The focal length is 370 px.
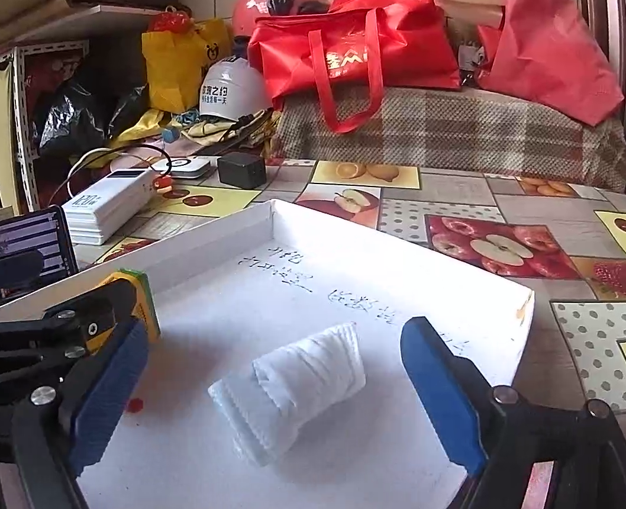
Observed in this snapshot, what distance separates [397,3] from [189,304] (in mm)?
628

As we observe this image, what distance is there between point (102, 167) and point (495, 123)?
1.046m

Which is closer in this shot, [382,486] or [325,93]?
[382,486]

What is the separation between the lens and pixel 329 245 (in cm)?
31.8

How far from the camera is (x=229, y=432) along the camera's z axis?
0.560 ft

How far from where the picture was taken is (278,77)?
2.124 ft

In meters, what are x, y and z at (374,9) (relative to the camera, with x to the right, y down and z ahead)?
(0.124, -0.439, 0.550)

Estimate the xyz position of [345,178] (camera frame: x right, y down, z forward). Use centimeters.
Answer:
(4.8, -10.9, 52.0)

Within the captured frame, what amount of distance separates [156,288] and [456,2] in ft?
2.512

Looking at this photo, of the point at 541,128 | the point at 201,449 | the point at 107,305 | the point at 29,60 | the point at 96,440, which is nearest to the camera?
the point at 96,440

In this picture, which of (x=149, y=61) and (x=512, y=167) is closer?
(x=512, y=167)

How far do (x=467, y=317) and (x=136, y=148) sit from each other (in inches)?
36.69

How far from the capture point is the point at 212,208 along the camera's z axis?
436 millimetres

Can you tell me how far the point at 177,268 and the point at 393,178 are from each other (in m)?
0.345

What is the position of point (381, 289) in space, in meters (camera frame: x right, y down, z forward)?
(0.054, 0.027, 0.284)

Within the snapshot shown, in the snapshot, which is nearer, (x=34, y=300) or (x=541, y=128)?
(x=34, y=300)

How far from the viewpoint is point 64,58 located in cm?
82.0

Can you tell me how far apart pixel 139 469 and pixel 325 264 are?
0.222 meters

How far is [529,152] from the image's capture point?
0.566 meters

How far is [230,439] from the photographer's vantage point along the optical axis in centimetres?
16.7

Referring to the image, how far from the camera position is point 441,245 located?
0.352 metres

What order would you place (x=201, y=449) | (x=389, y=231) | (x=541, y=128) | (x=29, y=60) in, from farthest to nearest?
(x=29, y=60), (x=541, y=128), (x=389, y=231), (x=201, y=449)

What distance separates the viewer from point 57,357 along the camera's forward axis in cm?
9.5
